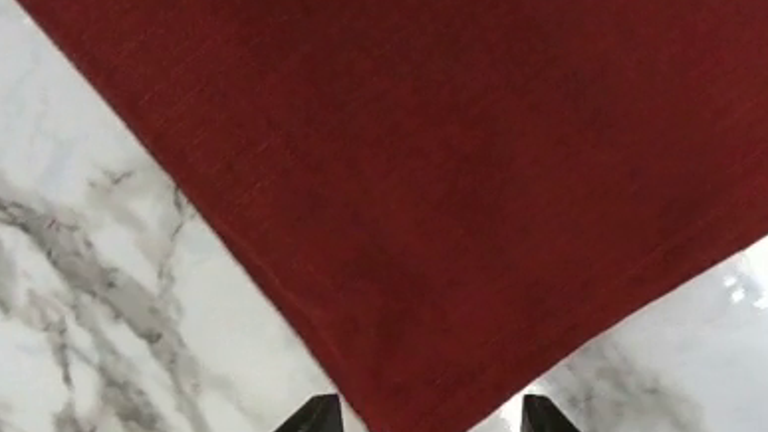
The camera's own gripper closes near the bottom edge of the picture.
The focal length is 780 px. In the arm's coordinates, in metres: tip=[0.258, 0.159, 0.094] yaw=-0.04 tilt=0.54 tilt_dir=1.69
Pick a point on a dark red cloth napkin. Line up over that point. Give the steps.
Dark red cloth napkin: at (477, 84)
Going straight down, the gripper lands at: (464, 293)
Gap right in the picture ~ 0.004 m
Gap up in the picture ~ 0.056 m
Picture right, in the arm's axes = (cos(yaw), sin(yaw)) = (cos(-0.04), sin(-0.04)) = (0.999, -0.040)
Picture up, in the arm's axes = (-sin(yaw), cos(yaw)) = (0.040, 0.999)
Move = gap right * picture right + gap up * picture up = 0.004 * (0.999, -0.040) + 0.056 * (0.040, 0.999) = (0.006, 0.056) m
New position = tip + move = (0.258, 0.159) + (0.006, 0.056) = (0.264, 0.215) m
Distance to move = sqrt(0.006**2 + 0.056**2) = 0.056 m
Lined up before moving (within 0.02 m)? 0.056 >= 0.02, so no
